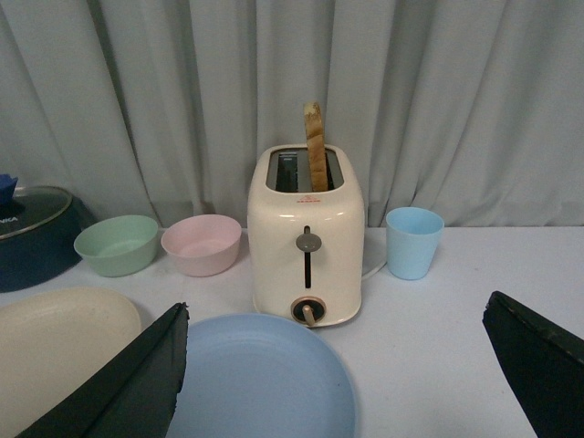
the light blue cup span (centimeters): 10.2
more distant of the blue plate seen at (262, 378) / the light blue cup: light blue cup
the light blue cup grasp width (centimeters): 6.4
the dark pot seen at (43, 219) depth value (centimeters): 49.7
